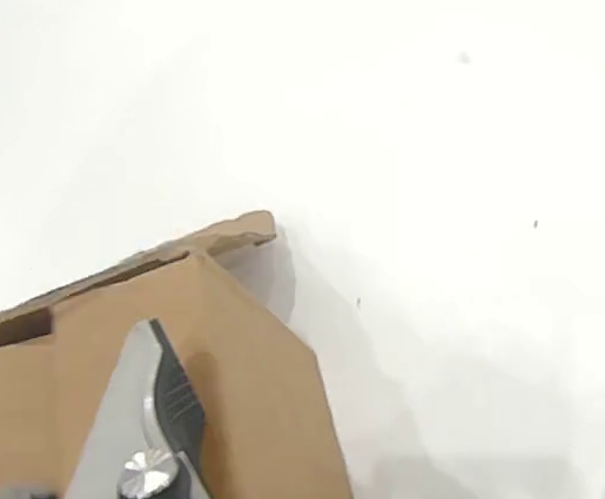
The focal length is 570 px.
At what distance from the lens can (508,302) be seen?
198mm

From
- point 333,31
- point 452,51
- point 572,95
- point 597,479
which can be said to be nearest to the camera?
point 597,479

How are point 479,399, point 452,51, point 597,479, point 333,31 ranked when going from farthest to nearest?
point 333,31
point 452,51
point 479,399
point 597,479

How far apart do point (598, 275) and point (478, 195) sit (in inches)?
2.37

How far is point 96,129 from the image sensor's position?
33.7cm

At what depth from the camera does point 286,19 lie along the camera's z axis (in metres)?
0.339

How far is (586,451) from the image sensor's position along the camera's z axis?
161mm

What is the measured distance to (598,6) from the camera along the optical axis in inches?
10.40

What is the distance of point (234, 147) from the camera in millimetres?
293

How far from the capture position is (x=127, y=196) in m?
0.298

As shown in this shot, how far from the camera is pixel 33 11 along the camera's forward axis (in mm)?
440

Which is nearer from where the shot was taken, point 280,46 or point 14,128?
point 280,46

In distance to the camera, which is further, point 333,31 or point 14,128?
point 14,128

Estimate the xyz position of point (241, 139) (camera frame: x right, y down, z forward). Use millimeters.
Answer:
(-27, -54, 294)

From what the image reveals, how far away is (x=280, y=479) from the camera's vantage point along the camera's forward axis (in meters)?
0.137

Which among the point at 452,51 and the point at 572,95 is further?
the point at 452,51

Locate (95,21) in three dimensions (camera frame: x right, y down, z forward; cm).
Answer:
(-12.9, -14.6, 40.3)

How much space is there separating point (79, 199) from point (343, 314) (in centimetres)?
16.2

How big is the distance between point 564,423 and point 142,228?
205 millimetres

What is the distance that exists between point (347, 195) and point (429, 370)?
91mm

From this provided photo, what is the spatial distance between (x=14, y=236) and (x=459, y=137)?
0.735 ft

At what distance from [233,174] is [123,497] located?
213mm

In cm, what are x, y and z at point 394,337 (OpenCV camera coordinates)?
(3.5, 3.3, 20.6)
